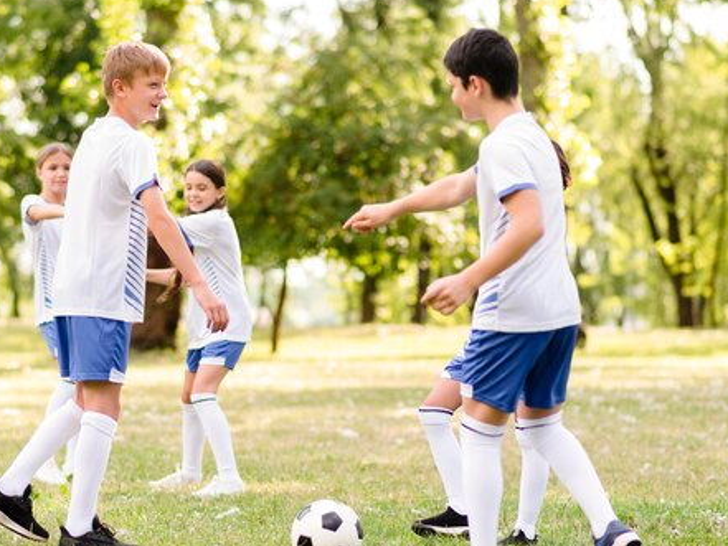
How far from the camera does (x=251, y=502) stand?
7.66m

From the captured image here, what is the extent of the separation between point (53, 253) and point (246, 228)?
17.2 metres

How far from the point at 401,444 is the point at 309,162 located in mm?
14798

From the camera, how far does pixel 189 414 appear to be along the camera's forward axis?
28.9ft

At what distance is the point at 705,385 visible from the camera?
1838 cm

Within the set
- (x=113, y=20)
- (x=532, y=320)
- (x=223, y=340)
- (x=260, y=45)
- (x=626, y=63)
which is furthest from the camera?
(x=626, y=63)

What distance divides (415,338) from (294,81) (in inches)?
307

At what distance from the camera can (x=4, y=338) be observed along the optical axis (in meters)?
31.9

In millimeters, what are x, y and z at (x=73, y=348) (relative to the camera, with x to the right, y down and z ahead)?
(-1297, 339, 5912)

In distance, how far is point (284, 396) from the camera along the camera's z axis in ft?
53.8

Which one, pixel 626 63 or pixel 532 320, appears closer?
pixel 532 320

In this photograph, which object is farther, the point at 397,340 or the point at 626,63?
the point at 626,63

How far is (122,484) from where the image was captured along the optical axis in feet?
27.8

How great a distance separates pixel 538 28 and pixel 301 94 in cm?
485

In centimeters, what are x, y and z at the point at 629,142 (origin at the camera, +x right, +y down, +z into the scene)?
(938, -460, 4766)

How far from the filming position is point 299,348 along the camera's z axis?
2935cm

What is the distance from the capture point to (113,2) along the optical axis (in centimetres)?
2292

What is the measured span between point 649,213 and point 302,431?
38.8 metres

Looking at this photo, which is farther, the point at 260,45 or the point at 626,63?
the point at 626,63

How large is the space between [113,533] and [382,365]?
17488mm

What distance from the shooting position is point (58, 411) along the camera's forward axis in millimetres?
6334

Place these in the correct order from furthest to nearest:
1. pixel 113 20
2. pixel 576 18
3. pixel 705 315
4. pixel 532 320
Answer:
1. pixel 705 315
2. pixel 576 18
3. pixel 113 20
4. pixel 532 320

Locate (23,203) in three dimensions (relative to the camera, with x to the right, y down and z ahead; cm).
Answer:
(-209, -43, 813)
